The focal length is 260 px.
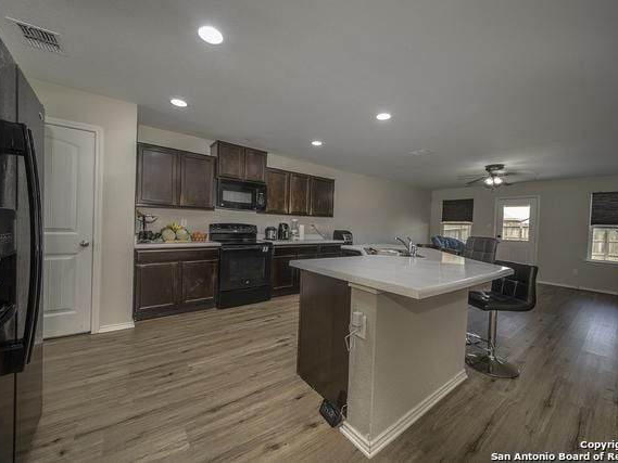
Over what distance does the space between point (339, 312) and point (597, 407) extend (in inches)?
76.6

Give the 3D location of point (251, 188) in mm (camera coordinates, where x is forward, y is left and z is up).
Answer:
(4281, 933, 716)

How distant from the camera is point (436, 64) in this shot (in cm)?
190

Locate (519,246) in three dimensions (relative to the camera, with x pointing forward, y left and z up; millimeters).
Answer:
(6231, -5252, -377)

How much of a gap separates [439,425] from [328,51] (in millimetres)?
2577

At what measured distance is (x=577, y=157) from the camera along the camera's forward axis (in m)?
3.94

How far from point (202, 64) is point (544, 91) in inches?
114

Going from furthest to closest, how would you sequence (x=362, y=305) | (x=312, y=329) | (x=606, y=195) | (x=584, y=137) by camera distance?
(x=606, y=195) > (x=584, y=137) > (x=312, y=329) > (x=362, y=305)

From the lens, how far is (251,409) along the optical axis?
169 centimetres

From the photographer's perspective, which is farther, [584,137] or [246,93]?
[584,137]

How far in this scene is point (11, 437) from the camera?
3.58 feet

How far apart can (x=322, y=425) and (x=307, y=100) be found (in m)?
2.71

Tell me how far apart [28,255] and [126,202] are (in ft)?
6.18

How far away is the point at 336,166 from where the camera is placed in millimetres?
5498

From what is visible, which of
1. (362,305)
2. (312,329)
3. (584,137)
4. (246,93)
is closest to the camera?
(362,305)

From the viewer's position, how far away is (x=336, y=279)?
165 centimetres

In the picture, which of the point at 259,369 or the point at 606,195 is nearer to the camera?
the point at 259,369

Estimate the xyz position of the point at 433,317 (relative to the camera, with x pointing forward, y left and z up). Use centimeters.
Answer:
(169, -84, -57)

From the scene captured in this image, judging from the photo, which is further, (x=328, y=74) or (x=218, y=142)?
(x=218, y=142)

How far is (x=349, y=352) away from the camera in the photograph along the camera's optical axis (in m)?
1.53

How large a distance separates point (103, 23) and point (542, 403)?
3906mm

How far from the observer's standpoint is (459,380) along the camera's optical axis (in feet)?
6.46

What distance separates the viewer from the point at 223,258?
11.8 ft
